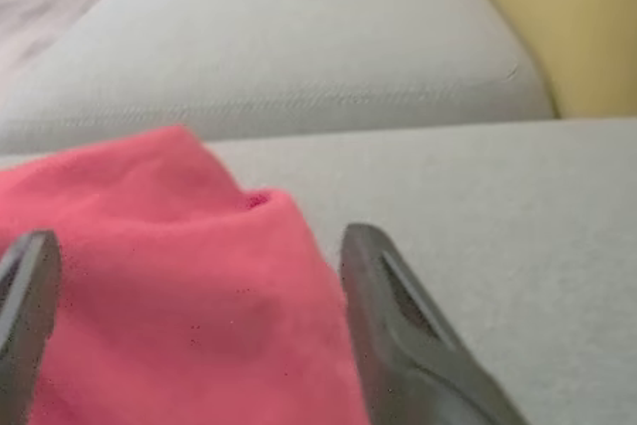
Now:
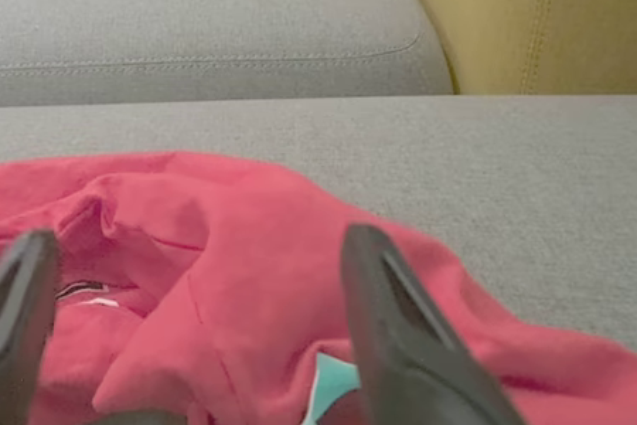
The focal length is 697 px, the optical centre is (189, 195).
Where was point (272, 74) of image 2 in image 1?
[373, 108]
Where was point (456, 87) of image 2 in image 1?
[558, 113]
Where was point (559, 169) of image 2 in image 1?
out of view
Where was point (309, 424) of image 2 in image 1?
hidden
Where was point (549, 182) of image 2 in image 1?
out of view
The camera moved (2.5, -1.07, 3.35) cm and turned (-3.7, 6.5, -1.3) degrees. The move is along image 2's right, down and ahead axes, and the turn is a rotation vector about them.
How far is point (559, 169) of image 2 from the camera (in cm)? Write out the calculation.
Same point in image 1: out of view, so can't triangulate
Depth ~ 32.8 cm
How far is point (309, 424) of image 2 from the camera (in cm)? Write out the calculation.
Same point in image 1: hidden, so can't triangulate
Depth ~ 14.1 cm
